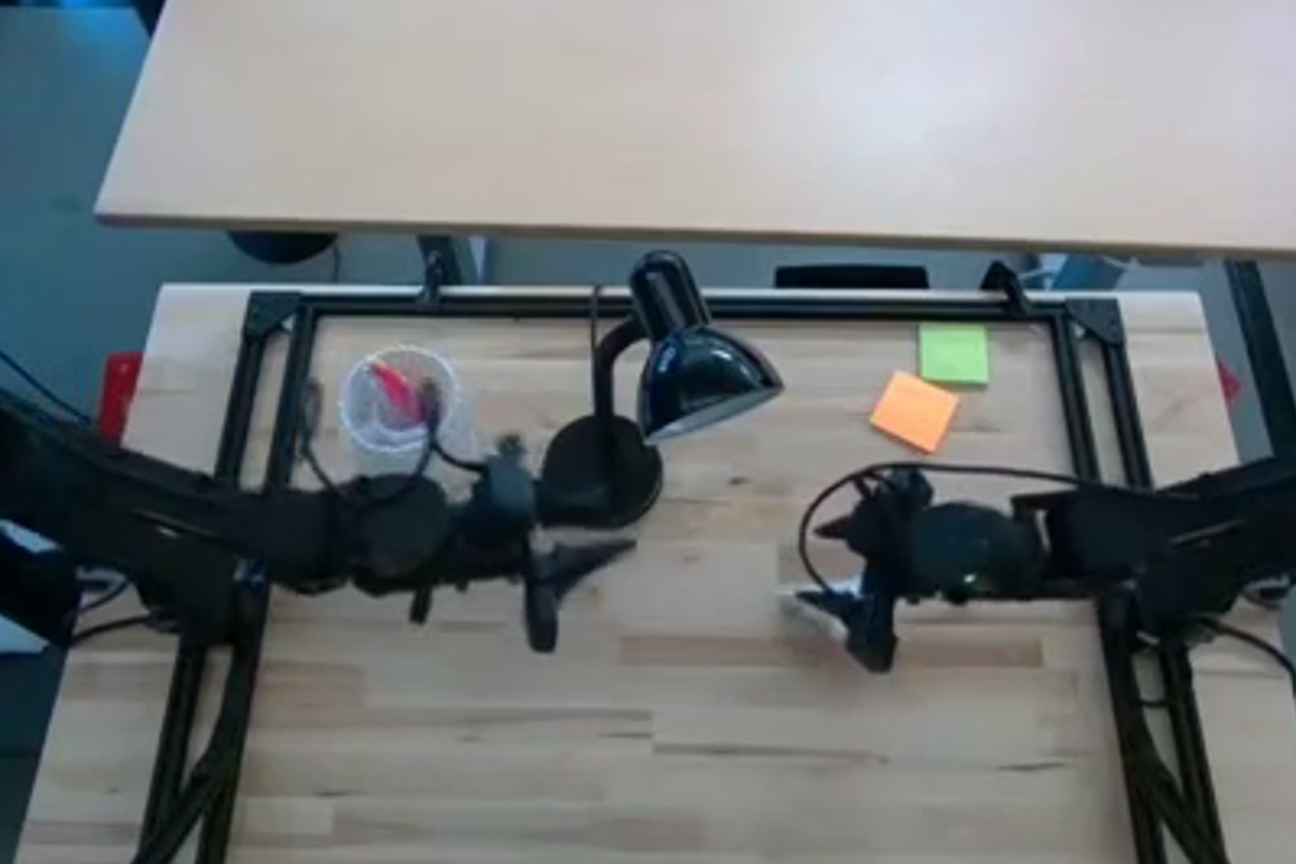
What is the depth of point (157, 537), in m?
0.871
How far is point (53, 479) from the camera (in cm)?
68.1
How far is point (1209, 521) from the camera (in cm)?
72.9
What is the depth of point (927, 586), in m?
0.844
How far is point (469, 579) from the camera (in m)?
0.810
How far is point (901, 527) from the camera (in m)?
0.832
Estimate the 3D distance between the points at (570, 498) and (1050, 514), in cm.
37.6
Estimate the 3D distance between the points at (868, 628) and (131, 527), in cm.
60.6
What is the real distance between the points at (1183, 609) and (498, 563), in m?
0.579
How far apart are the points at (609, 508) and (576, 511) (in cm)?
2.7
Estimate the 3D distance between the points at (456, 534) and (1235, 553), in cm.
63.7
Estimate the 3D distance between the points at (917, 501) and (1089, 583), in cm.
17.8
